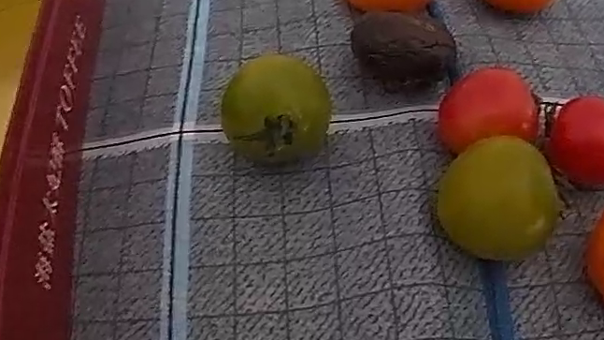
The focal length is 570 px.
> Would nudging the camera leftward bring the green fruit @ [496, 195] closer to the middle of the view?
no
> Would someone who claims the green fruit @ [496, 195] lies left of the image centre be mistaken?
yes
